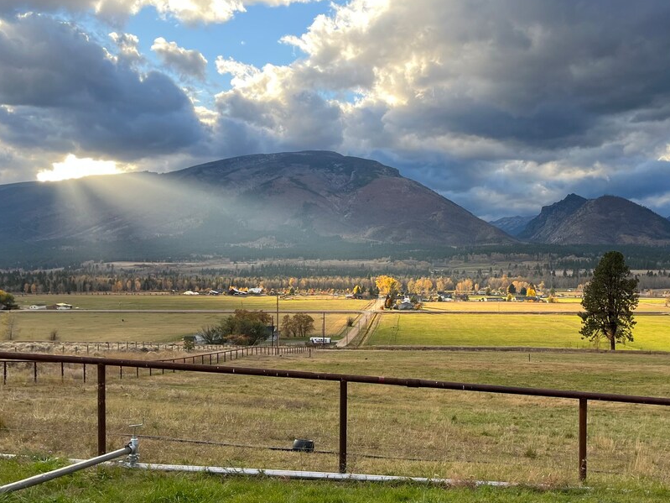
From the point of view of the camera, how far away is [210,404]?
74.2ft

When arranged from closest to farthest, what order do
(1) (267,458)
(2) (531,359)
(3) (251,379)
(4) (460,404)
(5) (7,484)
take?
1. (5) (7,484)
2. (1) (267,458)
3. (4) (460,404)
4. (3) (251,379)
5. (2) (531,359)

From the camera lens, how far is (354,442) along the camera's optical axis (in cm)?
1451

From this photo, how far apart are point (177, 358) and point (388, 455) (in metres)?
45.6

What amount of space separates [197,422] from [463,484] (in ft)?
36.4

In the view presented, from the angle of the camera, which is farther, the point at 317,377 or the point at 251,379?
the point at 251,379

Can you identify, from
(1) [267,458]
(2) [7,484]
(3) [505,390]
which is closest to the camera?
(2) [7,484]

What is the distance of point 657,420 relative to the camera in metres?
23.6

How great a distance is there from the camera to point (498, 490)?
22.3ft

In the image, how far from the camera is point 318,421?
18.7 m

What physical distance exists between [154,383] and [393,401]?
13.3 m

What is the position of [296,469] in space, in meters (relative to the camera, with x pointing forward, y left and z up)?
(8.14, 0.55, -3.18)

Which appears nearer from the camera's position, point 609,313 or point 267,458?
point 267,458

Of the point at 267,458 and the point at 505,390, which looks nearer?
the point at 505,390

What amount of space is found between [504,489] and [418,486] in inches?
43.3

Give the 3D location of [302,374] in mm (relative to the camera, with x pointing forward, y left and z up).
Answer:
(7775, 436, -1716)

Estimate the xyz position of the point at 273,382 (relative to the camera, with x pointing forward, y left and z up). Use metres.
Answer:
(37.12, 3.93, -8.66)

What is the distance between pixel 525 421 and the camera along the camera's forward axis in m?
21.5

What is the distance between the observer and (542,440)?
1688cm

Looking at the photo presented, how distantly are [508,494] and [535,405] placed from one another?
930 inches

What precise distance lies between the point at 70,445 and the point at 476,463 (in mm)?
7266

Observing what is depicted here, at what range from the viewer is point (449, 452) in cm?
1379

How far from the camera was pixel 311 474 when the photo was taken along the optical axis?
23.7 feet
